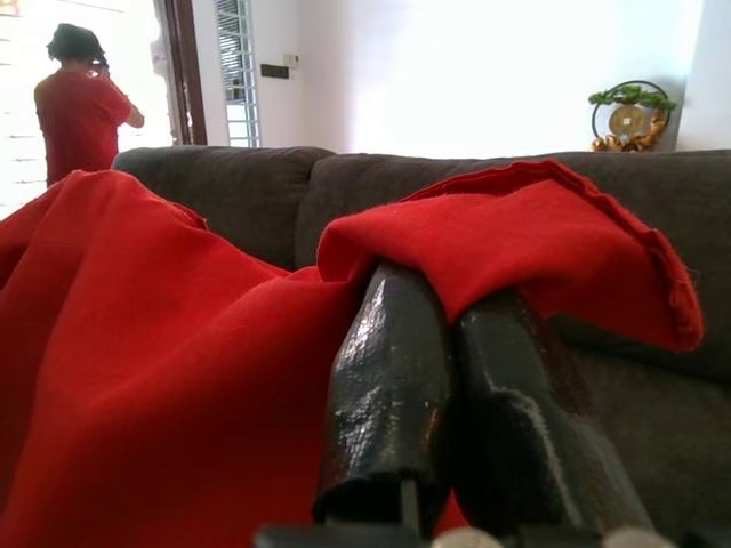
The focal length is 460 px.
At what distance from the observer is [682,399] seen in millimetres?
423

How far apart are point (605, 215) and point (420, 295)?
0.046 m

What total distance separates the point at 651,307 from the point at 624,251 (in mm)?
13

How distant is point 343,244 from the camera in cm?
9.0

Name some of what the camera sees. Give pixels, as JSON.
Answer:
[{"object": "small plant ornament", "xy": [632, 111]}]

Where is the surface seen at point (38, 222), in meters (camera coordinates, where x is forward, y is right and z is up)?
(0.159, -0.113, 0.017)

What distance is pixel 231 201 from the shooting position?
2.807 ft

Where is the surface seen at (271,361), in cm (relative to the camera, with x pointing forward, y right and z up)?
(8.2, -1.7, -1.6)

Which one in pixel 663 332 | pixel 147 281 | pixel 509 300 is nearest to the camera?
pixel 509 300

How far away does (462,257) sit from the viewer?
6.6cm

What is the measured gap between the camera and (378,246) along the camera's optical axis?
0.258 feet

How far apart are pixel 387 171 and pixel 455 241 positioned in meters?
0.635

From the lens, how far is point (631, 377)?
17.63 inches

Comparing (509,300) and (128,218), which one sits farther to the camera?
(128,218)

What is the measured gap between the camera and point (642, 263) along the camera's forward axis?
0.079 meters

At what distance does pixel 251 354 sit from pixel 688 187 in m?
0.473

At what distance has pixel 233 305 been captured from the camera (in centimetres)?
9.5

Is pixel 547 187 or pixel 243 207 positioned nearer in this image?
pixel 547 187
